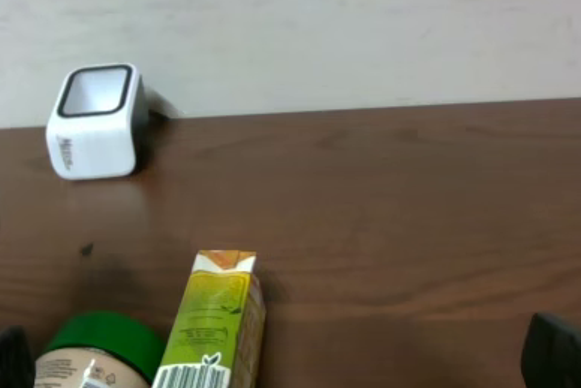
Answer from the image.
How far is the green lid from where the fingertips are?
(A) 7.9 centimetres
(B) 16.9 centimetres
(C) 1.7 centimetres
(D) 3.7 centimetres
(B)
